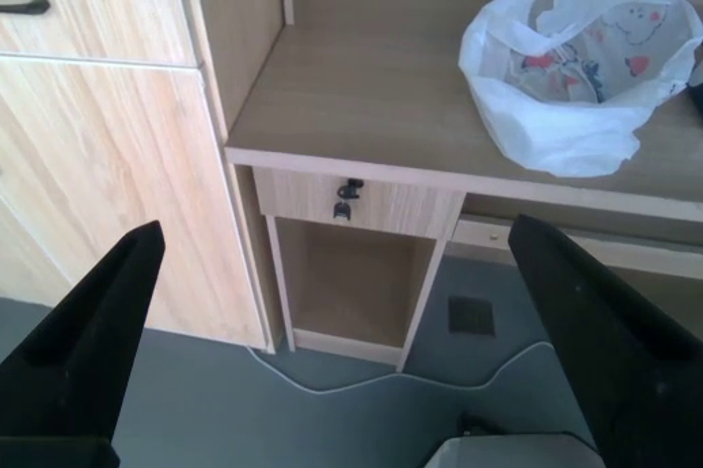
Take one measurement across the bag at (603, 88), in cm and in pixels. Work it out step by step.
True size ≈ 25.1 cm
Opposite edges: (471, 88), (683, 88)
Size in pixels = 683 − 471 = 212 px
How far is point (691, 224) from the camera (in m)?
0.561
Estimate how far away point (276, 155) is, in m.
0.573
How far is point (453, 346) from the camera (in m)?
1.125
